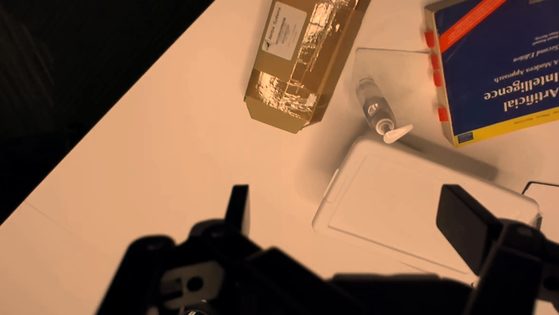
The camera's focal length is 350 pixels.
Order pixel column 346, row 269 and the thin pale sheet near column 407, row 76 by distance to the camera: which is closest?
thin pale sheet near column 407, row 76

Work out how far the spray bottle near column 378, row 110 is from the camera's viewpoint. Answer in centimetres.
53.1

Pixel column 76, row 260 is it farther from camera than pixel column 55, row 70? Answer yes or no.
No

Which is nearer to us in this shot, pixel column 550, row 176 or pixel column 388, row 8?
pixel column 388, row 8

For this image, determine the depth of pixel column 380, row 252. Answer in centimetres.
63.8

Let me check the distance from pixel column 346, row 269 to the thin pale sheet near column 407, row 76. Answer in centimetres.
47.0

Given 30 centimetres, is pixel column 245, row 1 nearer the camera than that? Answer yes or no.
No

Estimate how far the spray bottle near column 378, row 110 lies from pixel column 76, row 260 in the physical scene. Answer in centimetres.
83.2

